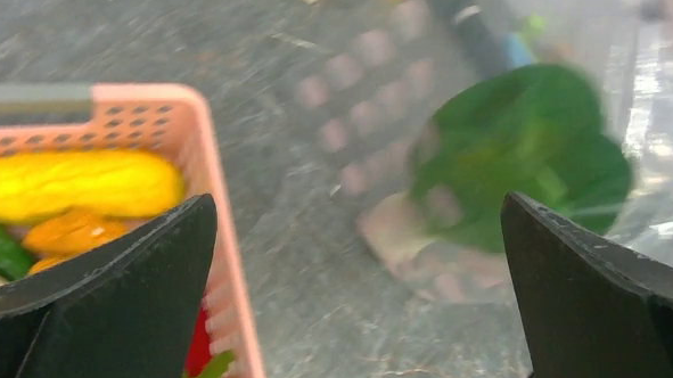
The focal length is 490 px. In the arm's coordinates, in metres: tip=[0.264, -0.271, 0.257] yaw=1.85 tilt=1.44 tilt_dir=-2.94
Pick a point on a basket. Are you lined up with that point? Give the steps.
Basket: pixel (40, 117)
Where the gripper would land if it went straight down: (196, 336)
Offset right in the image ~ -0.123 m
Offset up in the image ~ 0.109 m
Image right, in the arm's axes = (cos(yaw), sin(yaw)) = (cos(1.85), sin(1.85)) = (-0.276, 0.961)
Image up, in the arm's axes = (-sin(yaw), cos(yaw)) = (-0.961, -0.276)
Move = offset right * image right + offset up * image up = -0.123 * (-0.276, 0.961) + 0.109 * (-0.961, -0.276) = (-0.071, -0.148) m
New position = tip + move = (0.264, -0.271) + (-0.071, -0.148) = (0.193, -0.419) m
Length of the move = sqrt((-0.071)**2 + (-0.148)**2) = 0.164 m
Lined up (within 0.02 m)? 0.164 >= 0.02, so no
